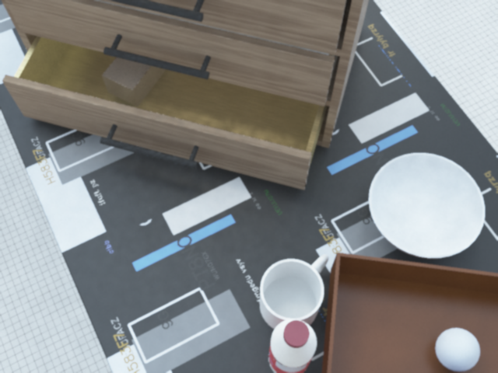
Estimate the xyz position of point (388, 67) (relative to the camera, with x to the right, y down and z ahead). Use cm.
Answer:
(24.4, -20.7, 106.8)

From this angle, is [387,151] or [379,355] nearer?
[379,355]

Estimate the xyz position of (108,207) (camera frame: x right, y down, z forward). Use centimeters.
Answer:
(-21.9, 3.2, 95.5)

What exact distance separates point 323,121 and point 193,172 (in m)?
0.229

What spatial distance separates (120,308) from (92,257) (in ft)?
0.303

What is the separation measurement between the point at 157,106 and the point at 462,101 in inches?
43.89

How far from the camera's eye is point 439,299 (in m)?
0.887

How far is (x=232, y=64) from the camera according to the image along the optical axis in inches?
33.60

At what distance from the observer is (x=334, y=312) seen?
80.6 centimetres

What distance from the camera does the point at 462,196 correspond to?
937 mm

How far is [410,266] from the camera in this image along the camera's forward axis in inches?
33.09

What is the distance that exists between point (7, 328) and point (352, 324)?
100.0cm

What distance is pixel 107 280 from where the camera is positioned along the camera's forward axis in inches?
35.56

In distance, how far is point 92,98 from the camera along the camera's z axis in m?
0.905

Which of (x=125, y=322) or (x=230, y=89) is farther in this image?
(x=230, y=89)

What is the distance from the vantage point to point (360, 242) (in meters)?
0.928

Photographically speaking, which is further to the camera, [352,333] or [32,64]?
[32,64]

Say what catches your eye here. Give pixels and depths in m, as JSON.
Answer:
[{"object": "mug", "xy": [292, 291], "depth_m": 0.892}, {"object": "ball", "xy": [457, 350], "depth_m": 0.802}]
